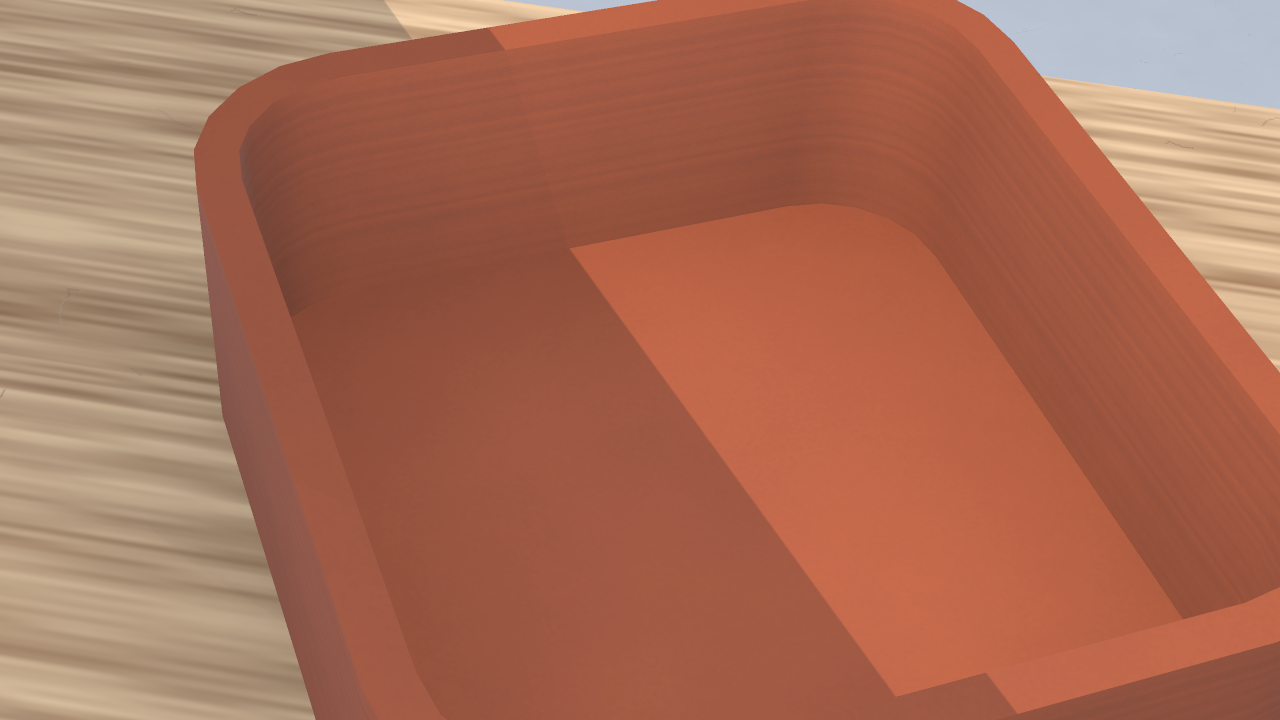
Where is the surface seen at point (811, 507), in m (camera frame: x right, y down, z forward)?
(0.025, 0.022, 0.310)

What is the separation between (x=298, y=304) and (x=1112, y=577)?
0.430 ft

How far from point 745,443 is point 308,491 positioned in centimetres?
8.8

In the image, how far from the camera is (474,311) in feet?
1.103

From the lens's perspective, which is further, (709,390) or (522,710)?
(709,390)

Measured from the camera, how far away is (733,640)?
29.1cm

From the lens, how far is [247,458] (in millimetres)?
298

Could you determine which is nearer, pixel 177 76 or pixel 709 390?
pixel 709 390

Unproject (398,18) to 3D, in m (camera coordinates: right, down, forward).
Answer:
(-0.045, -0.064, 0.397)

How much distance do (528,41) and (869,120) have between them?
0.205 feet

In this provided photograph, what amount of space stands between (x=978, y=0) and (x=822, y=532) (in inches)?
54.02

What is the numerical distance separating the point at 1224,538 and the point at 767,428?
0.071 m

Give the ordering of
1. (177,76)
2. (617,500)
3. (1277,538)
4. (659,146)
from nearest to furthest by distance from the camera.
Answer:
(1277,538)
(617,500)
(659,146)
(177,76)

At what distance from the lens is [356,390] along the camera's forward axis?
322 millimetres

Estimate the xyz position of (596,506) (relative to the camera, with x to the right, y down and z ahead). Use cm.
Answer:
(-0.6, 2.1, 30.8)

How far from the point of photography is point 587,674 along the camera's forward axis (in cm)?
28.6

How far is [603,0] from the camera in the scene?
1596 mm

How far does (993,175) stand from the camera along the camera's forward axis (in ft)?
1.071

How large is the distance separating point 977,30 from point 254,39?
0.139 meters

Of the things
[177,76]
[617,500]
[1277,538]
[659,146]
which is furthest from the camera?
[177,76]

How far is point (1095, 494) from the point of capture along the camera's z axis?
315mm

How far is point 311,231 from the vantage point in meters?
0.325

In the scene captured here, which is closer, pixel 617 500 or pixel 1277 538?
pixel 1277 538
